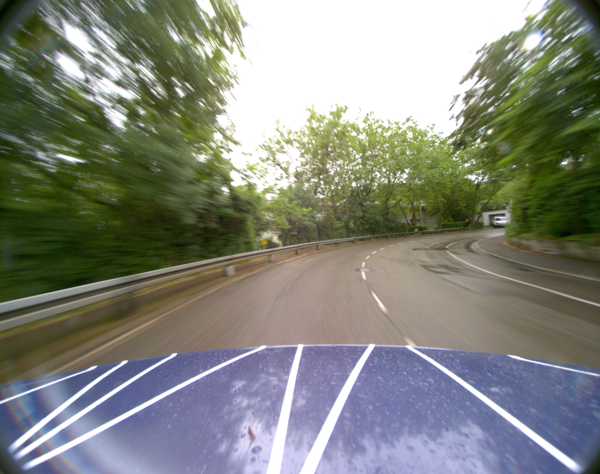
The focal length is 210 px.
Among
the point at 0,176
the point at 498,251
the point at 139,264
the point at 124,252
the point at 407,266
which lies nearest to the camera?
the point at 0,176

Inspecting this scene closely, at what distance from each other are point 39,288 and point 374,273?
9877mm

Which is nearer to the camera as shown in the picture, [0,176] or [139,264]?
[0,176]

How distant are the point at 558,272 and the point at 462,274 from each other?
282cm

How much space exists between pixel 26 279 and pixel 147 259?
133 inches

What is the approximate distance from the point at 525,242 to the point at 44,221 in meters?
19.4

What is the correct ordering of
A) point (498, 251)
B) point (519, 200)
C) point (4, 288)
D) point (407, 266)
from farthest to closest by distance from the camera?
1. point (519, 200)
2. point (498, 251)
3. point (407, 266)
4. point (4, 288)

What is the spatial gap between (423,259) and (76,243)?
579 inches

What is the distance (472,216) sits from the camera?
45.8 m

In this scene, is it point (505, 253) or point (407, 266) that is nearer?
point (407, 266)

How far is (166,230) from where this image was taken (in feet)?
29.4

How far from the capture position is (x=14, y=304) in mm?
4356

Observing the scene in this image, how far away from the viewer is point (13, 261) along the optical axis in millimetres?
4422

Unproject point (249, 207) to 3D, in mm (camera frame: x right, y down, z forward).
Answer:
(-2811, -1728, 11498)

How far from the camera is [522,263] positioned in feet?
30.0

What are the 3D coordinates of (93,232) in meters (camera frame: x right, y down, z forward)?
(-6.35, -0.23, 6.45)

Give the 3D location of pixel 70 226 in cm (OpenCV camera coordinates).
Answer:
(-581, -31, 531)

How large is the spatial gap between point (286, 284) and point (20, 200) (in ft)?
22.1

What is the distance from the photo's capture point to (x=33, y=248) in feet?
14.9

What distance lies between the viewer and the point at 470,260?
11.0m

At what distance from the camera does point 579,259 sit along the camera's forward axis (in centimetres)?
827

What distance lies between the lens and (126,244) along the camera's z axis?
726 cm

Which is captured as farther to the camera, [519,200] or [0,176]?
[519,200]
